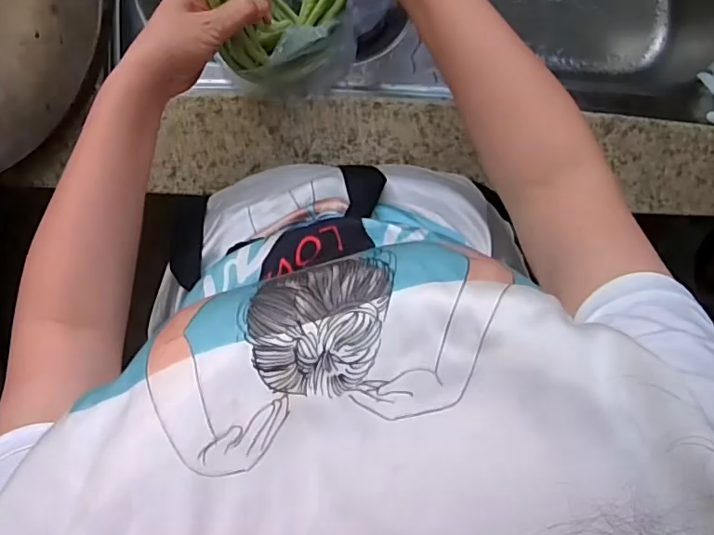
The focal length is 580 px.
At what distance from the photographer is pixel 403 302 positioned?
238 mm

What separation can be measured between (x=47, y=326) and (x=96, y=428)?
16.6 centimetres

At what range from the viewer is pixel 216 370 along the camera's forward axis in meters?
0.228

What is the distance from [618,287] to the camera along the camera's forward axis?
0.265m

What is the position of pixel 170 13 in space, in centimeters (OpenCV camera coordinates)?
(-12.8, -18.1, 36.4)

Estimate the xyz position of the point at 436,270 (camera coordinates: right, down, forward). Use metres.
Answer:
(0.035, 0.002, 0.248)

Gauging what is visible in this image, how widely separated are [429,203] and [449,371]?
21.8 cm

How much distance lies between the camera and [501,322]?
22.8 centimetres

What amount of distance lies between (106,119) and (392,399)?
0.910 ft

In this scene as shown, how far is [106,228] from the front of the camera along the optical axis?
37.2cm

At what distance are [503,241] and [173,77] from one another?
0.278m

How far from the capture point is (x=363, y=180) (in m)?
0.433

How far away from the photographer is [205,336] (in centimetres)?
23.9

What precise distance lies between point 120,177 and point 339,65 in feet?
0.800

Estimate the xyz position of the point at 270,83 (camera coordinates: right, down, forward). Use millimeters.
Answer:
(-77, -170, 507)

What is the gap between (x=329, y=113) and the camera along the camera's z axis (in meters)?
0.530

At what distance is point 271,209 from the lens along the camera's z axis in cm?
41.9
